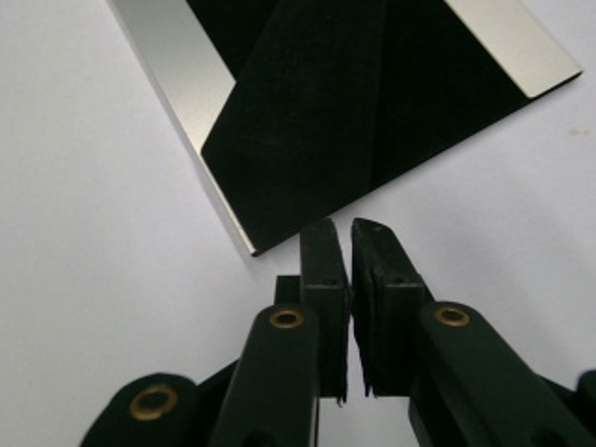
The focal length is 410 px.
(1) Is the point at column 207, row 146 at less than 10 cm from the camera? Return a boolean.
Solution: false
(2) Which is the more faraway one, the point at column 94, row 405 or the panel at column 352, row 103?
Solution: I'd go with the panel at column 352, row 103.
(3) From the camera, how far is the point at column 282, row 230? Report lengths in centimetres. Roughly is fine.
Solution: 15 cm, roughly.
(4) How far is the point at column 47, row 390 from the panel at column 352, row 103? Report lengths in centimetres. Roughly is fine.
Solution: Looks like 16 cm.
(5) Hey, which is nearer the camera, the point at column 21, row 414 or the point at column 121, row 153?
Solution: The point at column 21, row 414 sits closer.
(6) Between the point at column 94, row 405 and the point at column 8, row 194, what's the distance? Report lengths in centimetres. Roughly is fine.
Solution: Approximately 9 cm.
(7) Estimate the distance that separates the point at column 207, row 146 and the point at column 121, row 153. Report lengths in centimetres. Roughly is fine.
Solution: Around 4 cm.
